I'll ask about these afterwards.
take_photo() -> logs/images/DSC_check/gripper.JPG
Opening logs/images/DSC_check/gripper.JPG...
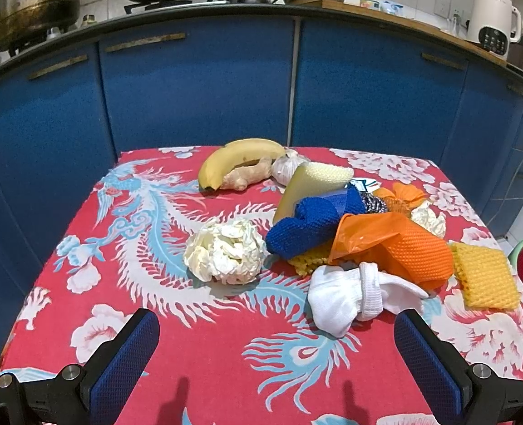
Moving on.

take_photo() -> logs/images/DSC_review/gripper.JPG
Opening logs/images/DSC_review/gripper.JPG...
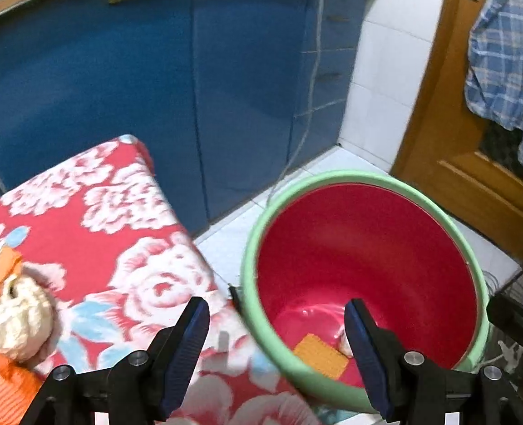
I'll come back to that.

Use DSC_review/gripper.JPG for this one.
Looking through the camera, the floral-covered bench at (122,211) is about 245 mm away.
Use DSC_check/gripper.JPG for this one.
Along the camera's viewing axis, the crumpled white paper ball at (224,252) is 216 mm out.
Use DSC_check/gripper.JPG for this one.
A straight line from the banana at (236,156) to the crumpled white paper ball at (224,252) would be 196 mm long.
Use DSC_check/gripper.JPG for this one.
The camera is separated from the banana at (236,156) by 379 mm.
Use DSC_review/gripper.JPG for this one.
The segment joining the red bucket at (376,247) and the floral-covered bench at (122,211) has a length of 313 mm.
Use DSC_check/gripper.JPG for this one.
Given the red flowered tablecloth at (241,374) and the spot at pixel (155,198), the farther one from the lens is the spot at pixel (155,198).
